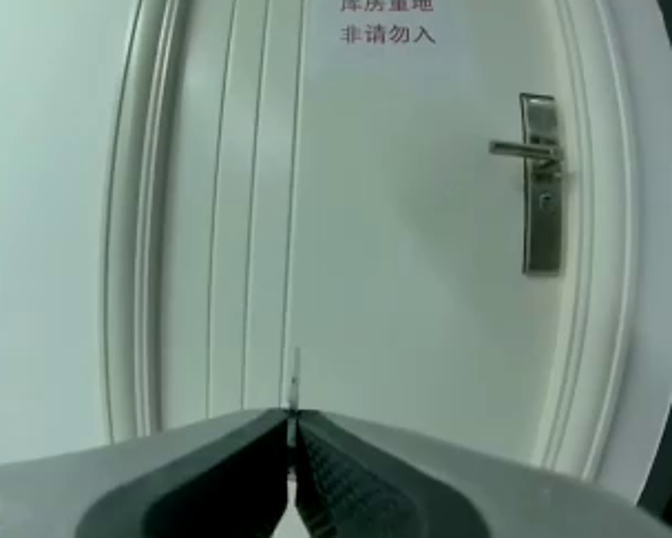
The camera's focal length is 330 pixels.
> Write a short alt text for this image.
A robot gripper in front of a closed door.
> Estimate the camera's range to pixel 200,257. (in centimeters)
Seen from the camera, pixel 200,257 lies at a depth of 61.2 centimetres.
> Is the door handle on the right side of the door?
Yes, on the right.
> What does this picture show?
A gripper with dark fingers points toward a closed white door that has a metal lever handle and a sign with red Chinese characters.
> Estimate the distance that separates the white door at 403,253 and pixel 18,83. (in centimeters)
The segment joining the white door at 403,253 and pixel 18,83 has a length of 110.5 centimetres.
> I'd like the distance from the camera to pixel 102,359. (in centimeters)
The depth of pixel 102,359 is 59.4 centimetres.
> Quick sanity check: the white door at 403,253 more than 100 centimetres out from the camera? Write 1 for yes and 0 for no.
0
